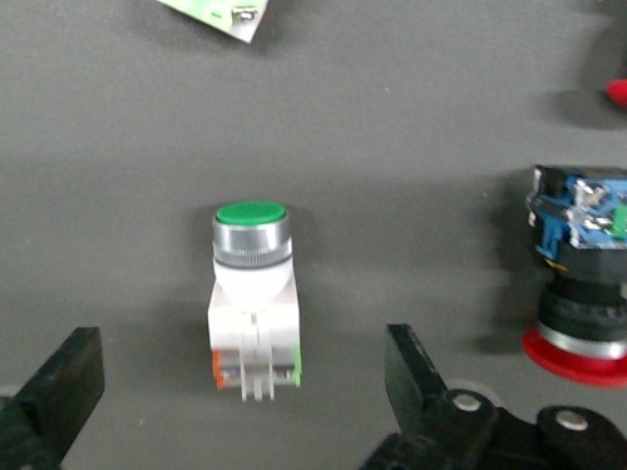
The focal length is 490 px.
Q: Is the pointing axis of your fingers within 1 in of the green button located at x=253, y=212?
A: no
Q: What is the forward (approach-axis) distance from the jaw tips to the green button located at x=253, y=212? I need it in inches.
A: 0.5
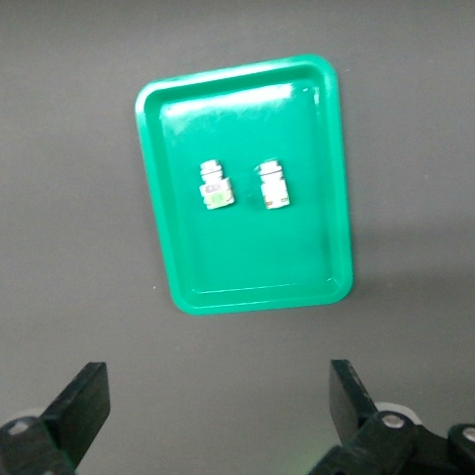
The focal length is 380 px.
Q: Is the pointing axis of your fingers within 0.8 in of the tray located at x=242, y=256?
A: yes
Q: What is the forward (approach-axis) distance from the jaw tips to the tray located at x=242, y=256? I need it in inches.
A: 16.1
